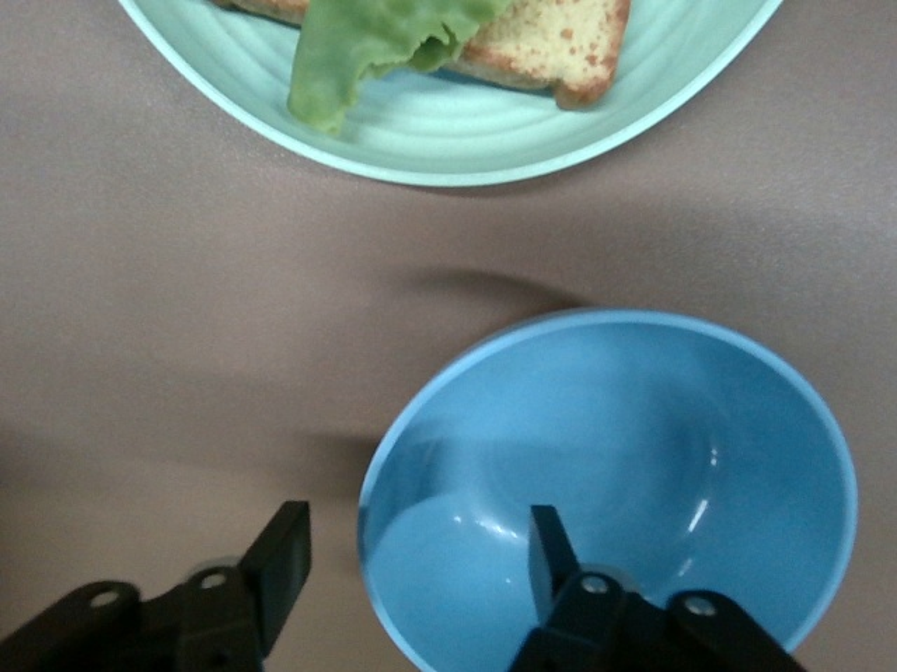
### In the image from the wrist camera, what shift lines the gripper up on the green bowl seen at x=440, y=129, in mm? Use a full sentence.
The gripper is lined up with the green bowl seen at x=440, y=129 once it moves 7 mm right and 126 mm up.

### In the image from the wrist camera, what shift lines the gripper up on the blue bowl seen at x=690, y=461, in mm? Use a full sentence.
The gripper is lined up with the blue bowl seen at x=690, y=461 once it moves 92 mm right and 19 mm up.

